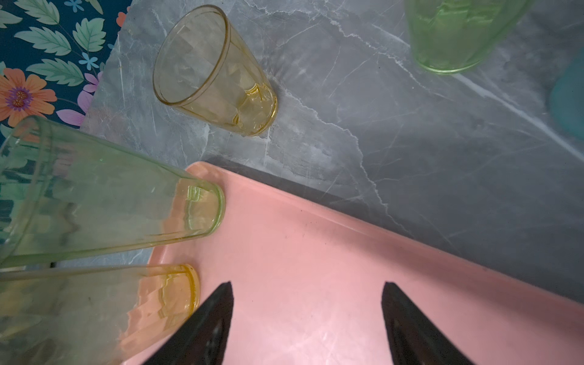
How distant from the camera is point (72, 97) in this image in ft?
1.535

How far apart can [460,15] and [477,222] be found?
12.3 centimetres

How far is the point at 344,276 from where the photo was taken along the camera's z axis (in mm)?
168

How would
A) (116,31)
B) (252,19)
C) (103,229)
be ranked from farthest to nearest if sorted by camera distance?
1. (116,31)
2. (252,19)
3. (103,229)

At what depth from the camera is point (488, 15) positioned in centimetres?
11.2

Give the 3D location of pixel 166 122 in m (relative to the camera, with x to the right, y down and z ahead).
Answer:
(-0.214, -0.077, 0.315)

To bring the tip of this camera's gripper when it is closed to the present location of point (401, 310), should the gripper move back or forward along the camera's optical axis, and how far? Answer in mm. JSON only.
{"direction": "back", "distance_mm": 18}

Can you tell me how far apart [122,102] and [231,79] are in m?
0.365

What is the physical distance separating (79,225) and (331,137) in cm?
18.9

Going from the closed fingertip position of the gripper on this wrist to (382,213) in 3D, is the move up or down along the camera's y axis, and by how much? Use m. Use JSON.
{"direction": "up", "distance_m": 0.021}

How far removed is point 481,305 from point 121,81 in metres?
0.601

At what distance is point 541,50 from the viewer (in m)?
0.149

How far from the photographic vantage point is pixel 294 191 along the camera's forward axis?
20.5cm

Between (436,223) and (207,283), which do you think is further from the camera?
(207,283)

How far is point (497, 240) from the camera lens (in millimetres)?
138

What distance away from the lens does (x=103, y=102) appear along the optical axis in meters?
0.414

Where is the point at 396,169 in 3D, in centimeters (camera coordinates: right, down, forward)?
(7.6, -0.5, 17.2)

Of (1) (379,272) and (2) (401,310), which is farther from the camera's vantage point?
(1) (379,272)

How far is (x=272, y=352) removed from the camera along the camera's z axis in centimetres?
17.8

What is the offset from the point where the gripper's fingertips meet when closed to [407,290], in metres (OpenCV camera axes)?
(0.075, 0.027, 0.055)

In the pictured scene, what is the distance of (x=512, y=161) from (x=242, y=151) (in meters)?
0.241

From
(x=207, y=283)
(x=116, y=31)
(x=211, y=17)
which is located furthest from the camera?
(x=116, y=31)

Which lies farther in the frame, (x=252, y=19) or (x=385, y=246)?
(x=252, y=19)

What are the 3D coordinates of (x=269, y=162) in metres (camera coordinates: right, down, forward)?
(-0.038, -0.013, 0.224)

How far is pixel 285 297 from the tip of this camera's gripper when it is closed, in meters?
0.104

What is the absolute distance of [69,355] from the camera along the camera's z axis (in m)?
0.130
